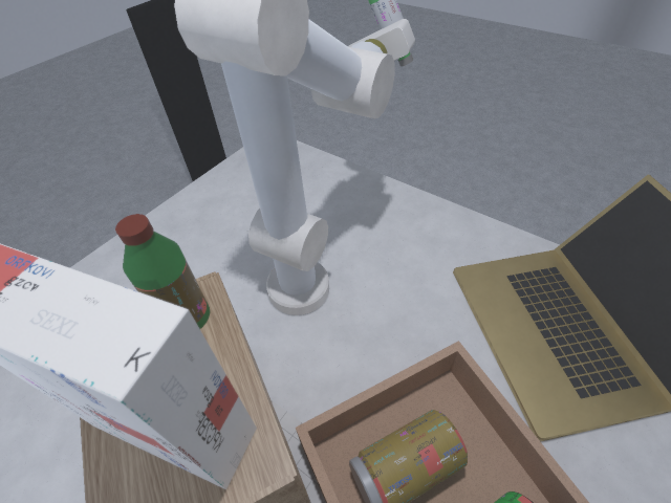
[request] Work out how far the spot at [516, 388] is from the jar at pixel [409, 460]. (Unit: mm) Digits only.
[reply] 255
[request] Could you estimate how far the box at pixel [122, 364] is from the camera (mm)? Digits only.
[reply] 214
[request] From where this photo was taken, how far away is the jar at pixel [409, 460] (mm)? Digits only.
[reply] 537
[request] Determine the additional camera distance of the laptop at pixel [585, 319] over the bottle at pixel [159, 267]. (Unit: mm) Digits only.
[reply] 364
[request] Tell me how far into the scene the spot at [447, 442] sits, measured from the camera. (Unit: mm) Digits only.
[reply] 551
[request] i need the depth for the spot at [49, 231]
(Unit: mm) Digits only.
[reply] 2267
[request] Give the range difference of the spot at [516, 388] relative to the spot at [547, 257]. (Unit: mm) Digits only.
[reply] -185
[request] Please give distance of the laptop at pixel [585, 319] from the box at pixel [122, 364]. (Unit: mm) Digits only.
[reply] 806
